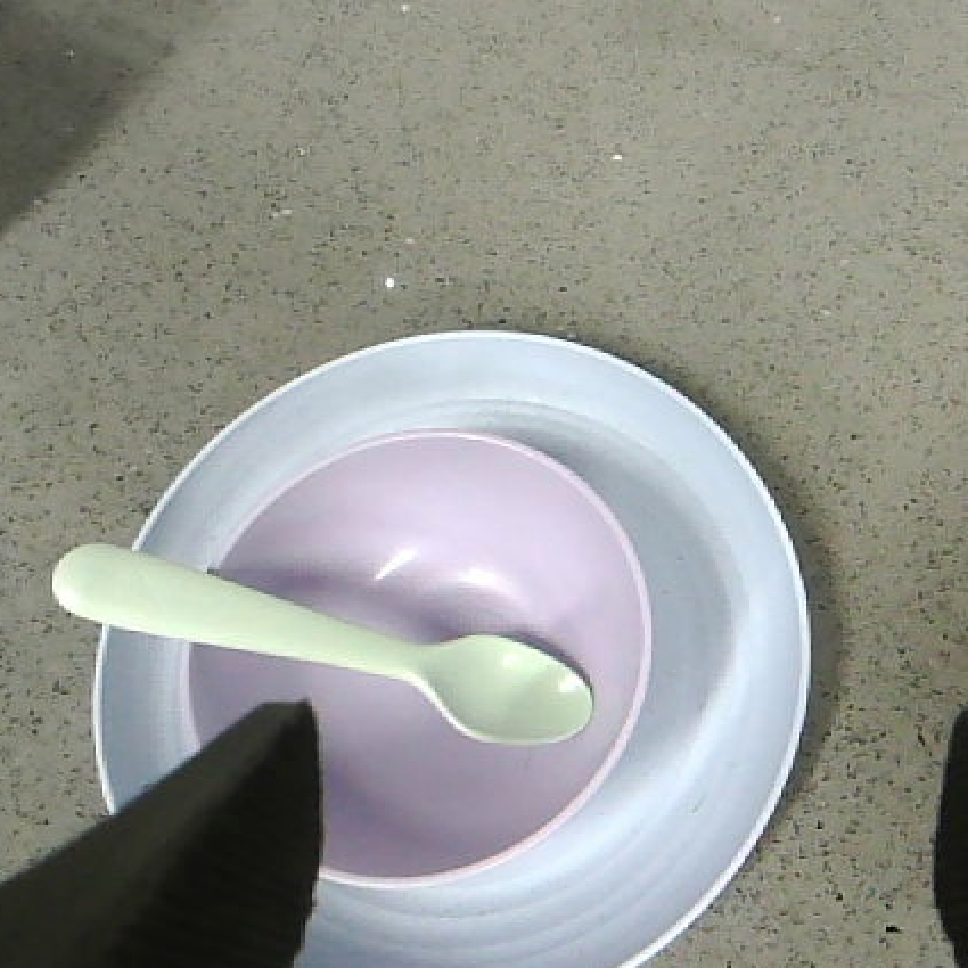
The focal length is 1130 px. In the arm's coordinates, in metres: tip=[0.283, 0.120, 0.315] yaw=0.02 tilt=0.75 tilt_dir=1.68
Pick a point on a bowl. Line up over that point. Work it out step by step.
Bowl: at (424, 536)
Where the gripper would land: (684, 892)
Gap right in the image ≈ -0.086 m
Gap up in the image ≈ 0.112 m
Image right, in the arm's axes = (cos(yaw), sin(yaw)) = (cos(0.02), sin(0.02)) = (1.000, 0.020)
Image up, in the arm's axes = (-sin(yaw), cos(yaw)) = (-0.020, 1.000)
Move = gap right * image right + gap up * image up = -0.086 * (1.000, 0.020) + 0.112 * (-0.020, 1.000) = (-0.088, 0.110) m
New position = tip + move = (0.283, 0.120) + (-0.088, 0.110) = (0.195, 0.230) m
Distance to move = sqrt((-0.088)^2 + 0.110^2) = 0.141 m
Lined up before moving (within 0.02 m)? 0.141 >= 0.02, so no
